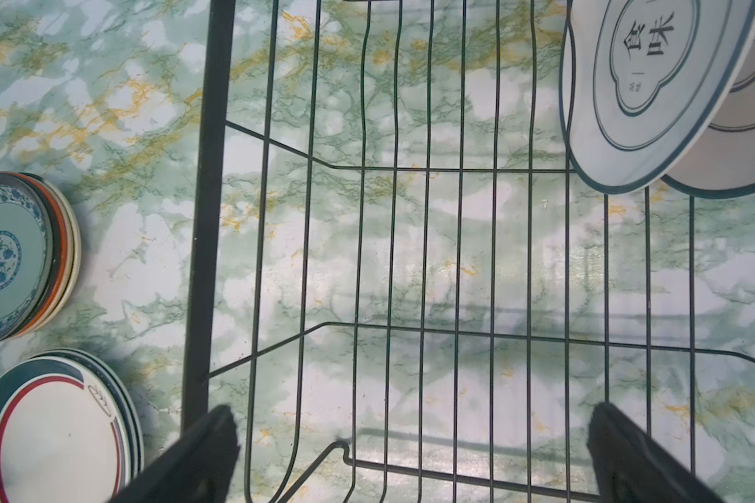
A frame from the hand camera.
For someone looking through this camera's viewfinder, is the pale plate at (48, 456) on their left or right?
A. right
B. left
B.
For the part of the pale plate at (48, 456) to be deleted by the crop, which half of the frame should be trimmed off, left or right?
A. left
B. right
A.
